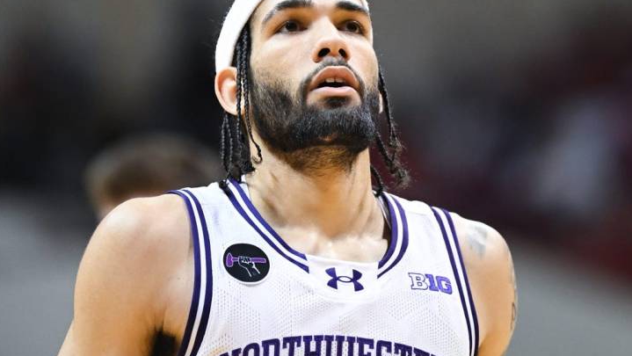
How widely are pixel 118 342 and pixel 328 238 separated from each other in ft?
3.13

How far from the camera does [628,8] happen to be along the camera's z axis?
57.3ft

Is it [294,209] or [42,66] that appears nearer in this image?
[294,209]

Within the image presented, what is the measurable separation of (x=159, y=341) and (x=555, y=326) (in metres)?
8.32

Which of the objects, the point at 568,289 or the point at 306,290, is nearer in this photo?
the point at 306,290

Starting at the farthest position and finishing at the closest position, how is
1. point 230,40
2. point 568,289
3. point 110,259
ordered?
point 568,289 → point 230,40 → point 110,259

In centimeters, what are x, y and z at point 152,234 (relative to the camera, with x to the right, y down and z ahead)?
(-48, 16, 576)

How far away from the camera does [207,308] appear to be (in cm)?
554

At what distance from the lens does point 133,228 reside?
5.75 meters

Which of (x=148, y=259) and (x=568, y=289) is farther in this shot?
(x=568, y=289)

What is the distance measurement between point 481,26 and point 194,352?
13.2 metres

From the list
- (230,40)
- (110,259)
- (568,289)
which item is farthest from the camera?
(568,289)

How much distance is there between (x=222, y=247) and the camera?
230 inches

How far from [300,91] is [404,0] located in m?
13.0

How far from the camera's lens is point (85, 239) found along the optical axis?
14.9m

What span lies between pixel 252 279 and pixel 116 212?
474mm

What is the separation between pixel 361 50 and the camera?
6.49 metres

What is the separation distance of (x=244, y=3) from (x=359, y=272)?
4.31 feet

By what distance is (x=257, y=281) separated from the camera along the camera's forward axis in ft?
18.8

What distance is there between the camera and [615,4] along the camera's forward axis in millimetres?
17565

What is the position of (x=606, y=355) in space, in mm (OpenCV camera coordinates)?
(1999, 1224, 13639)

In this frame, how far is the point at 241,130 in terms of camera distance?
6.75m

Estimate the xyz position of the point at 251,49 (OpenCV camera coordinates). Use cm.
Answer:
(-22, -44, 677)
